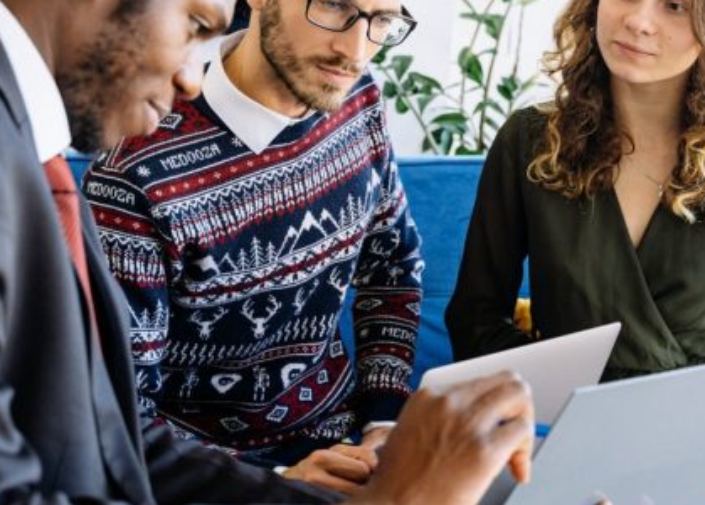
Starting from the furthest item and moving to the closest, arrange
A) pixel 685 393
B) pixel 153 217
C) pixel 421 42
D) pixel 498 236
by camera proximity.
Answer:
pixel 421 42 > pixel 498 236 > pixel 153 217 > pixel 685 393

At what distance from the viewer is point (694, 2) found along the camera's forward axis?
1710 millimetres

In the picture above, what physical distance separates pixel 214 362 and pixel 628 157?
2.34ft

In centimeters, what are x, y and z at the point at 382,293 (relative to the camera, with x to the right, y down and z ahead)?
(5, 6, 184)

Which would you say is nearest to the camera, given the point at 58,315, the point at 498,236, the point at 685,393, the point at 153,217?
the point at 58,315

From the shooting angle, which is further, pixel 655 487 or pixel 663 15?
pixel 663 15

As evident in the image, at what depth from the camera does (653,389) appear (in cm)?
102

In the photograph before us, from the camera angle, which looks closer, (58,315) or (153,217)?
(58,315)

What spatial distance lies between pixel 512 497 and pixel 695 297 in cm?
81

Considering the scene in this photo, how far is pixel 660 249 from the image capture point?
5.77ft

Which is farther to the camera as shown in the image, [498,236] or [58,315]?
[498,236]

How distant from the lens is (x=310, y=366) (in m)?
1.70

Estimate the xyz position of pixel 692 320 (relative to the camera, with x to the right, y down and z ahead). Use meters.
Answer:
(0.50, 0.10, 1.74)

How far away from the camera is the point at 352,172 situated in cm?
171

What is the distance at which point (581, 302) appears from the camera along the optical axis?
1.75 metres

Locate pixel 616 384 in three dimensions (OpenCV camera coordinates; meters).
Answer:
(0.22, 0.11, 0.98)

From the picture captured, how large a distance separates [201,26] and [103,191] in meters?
0.54

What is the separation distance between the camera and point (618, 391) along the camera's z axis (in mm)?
987

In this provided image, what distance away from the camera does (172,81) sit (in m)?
1.03

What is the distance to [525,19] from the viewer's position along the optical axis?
4.04m

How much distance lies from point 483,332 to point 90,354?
968mm

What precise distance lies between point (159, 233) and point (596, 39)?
0.79 m

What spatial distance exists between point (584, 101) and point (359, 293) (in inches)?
18.4
